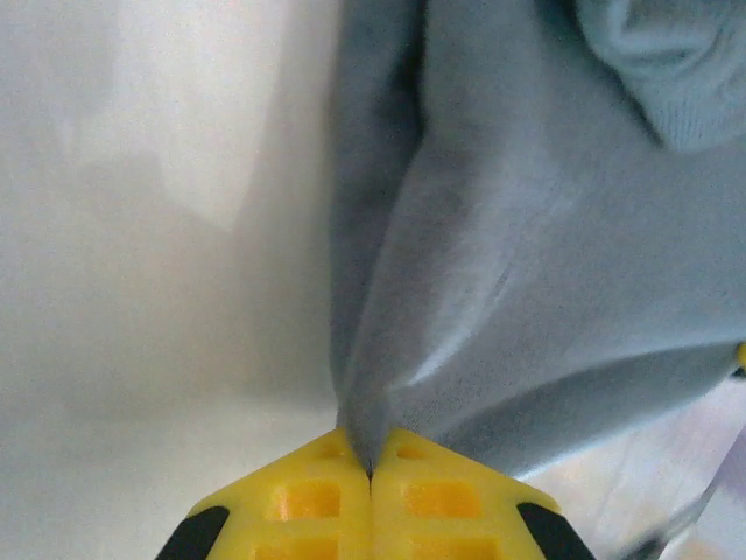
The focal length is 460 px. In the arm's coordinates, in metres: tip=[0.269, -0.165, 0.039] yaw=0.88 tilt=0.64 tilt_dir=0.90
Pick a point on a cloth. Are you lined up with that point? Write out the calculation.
Cloth: at (513, 268)
Spot straight below the gripper: (316, 400)
Error right in the picture ≈ 0.059 m
Error up in the picture ≈ 0.021 m
Picture right, in the arm's axes = (cos(yaw), sin(yaw)) = (cos(0.88), sin(0.88)) = (0.637, 0.771)
Picture up, in the arm's axes = (-sin(yaw), cos(yaw)) = (-0.771, 0.637)
Move = error right * picture right + error up * picture up = 0.059 * (0.637, 0.771) + 0.021 * (-0.771, 0.637) = (0.021, 0.059) m
New position = tip + move = (0.269, -0.165) + (0.021, 0.059) = (0.290, -0.106) m
Length of the move = sqrt(0.021^2 + 0.059^2) = 0.063 m
Lined up (within 0.02 m)? 0.063 >= 0.02, so no
